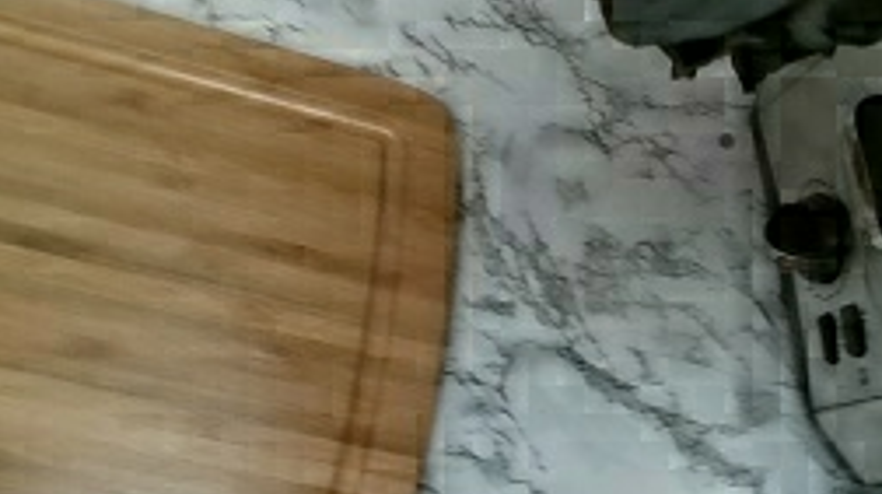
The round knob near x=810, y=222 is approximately 1 inch in width.
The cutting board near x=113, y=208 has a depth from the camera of 13 inches.
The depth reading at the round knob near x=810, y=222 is 13 inches.
